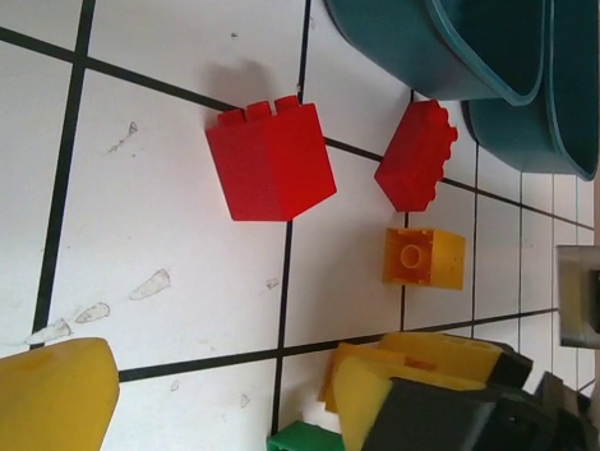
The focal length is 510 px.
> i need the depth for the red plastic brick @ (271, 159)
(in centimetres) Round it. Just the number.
18
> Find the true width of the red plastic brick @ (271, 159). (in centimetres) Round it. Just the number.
4
